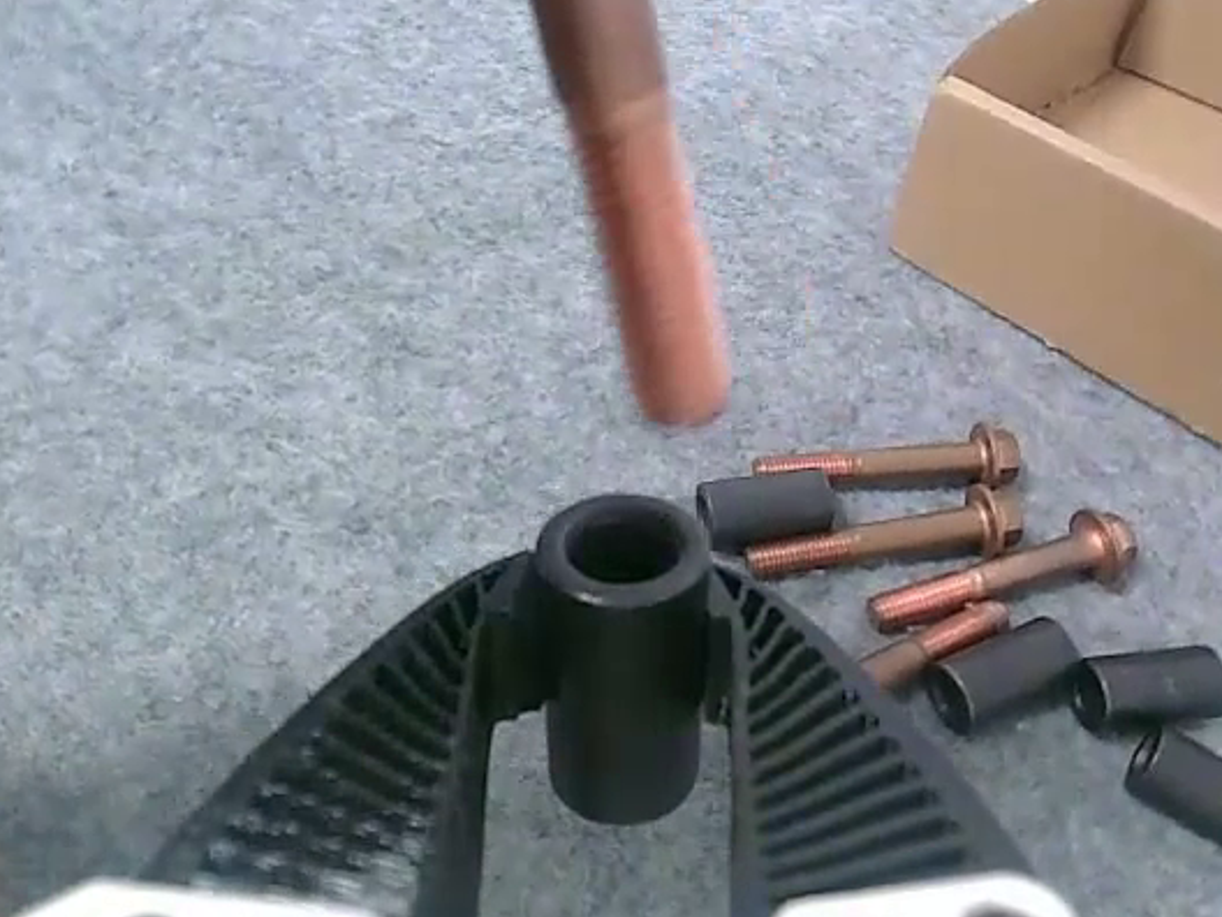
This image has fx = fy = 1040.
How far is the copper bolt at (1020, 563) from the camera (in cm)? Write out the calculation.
True span ~ 7.0 cm
Edge pixels: (876, 595), (1134, 539)
Apparent span = sqrt((1134 - 876)**2 + (595 - 539)**2) = 264 px
Depth = focal length * true span / apparent span = 1040 * 7.0 / 264 = 27.6 cm
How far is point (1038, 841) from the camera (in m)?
0.24
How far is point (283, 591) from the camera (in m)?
0.26
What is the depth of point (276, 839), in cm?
8.1
